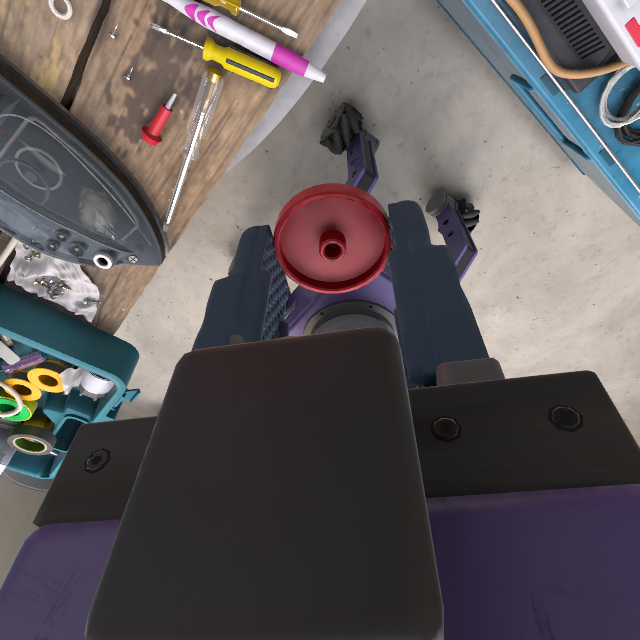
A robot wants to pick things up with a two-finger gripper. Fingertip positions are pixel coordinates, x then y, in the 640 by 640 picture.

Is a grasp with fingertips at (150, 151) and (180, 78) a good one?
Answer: Yes

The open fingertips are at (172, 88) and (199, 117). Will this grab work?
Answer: No

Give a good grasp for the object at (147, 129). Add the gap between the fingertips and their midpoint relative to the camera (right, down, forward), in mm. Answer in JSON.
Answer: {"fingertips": [[140, 152], [187, 73]], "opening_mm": 83, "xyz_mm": [-132, -172, 358]}

